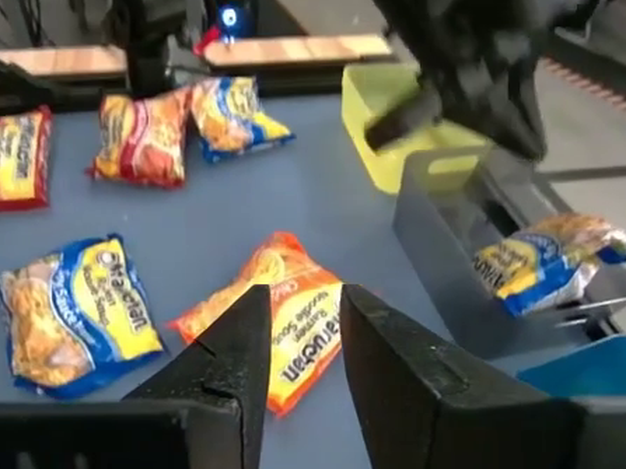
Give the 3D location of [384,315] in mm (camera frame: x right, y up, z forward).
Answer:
(13, -15, 89)

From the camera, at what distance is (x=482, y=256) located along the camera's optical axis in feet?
1.338

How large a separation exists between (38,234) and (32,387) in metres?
0.169

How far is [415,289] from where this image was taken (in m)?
0.441

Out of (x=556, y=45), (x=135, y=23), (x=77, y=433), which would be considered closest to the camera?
(x=77, y=433)

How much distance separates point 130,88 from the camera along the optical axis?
57.7cm

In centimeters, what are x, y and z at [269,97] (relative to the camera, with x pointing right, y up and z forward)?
(-6.3, 19.6, 64.4)

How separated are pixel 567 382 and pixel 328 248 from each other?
231 millimetres

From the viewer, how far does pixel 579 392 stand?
0.393 metres

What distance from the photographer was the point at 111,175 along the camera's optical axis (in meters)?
0.477

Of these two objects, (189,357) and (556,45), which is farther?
(556,45)

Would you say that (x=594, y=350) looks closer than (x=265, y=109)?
Yes

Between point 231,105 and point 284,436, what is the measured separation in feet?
1.259

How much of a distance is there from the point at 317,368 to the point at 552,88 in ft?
8.919

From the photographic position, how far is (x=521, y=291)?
0.339 metres

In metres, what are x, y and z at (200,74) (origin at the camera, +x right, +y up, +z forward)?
(-0.154, 0.218, 0.609)

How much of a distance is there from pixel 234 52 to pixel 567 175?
1.796 m

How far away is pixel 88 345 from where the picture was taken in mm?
329

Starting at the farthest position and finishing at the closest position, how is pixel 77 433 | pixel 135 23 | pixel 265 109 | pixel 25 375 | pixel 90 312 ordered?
pixel 265 109 > pixel 135 23 > pixel 90 312 > pixel 25 375 > pixel 77 433

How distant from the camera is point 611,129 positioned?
2342 mm

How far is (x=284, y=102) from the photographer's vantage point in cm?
63.9

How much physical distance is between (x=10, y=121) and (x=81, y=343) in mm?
297

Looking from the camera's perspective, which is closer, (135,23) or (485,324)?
(485,324)
